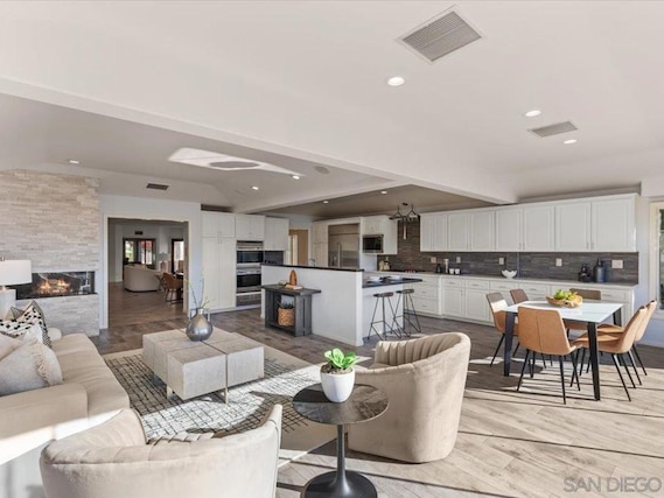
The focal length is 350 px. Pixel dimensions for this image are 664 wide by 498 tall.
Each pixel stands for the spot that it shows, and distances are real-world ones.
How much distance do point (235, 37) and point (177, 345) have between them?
2908 millimetres

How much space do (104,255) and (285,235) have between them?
13.9 feet

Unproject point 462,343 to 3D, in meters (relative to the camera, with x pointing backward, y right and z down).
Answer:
(-2.44, 0.92, 0.66)

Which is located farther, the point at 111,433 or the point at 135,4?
the point at 135,4

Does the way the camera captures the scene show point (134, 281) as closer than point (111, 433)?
No

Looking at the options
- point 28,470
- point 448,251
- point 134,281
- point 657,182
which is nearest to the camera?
point 28,470

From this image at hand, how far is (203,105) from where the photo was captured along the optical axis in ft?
8.48

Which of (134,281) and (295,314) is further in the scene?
(134,281)

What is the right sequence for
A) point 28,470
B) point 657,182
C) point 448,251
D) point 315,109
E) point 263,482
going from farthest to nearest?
1. point 448,251
2. point 657,182
3. point 315,109
4. point 28,470
5. point 263,482

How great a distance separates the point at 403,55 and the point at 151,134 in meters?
3.31

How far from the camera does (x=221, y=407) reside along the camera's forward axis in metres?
3.23

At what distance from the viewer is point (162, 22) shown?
2.12 m

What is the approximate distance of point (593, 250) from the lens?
5.55 m

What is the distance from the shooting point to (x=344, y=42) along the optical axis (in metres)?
2.31

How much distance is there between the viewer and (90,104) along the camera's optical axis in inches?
85.7

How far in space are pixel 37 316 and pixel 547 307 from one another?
17.8 feet

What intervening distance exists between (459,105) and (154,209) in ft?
21.3

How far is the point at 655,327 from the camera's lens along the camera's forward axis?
16.9ft

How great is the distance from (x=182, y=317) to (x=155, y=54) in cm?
614

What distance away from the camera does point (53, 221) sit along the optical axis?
5643 millimetres

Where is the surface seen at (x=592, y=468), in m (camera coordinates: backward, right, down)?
(-2.28, 1.72, 1.45)

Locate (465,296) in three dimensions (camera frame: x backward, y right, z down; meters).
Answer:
(-6.81, 2.60, 0.93)

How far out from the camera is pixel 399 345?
2.99 meters
